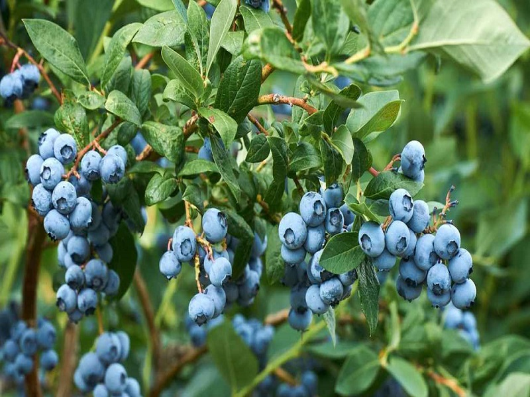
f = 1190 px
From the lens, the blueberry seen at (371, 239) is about 48.7 centimetres away.
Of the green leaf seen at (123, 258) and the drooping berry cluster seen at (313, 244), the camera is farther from the green leaf.
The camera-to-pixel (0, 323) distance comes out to 71.5 centimetres.
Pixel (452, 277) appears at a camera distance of 50.2 centimetres.
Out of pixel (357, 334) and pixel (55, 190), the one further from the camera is pixel (357, 334).
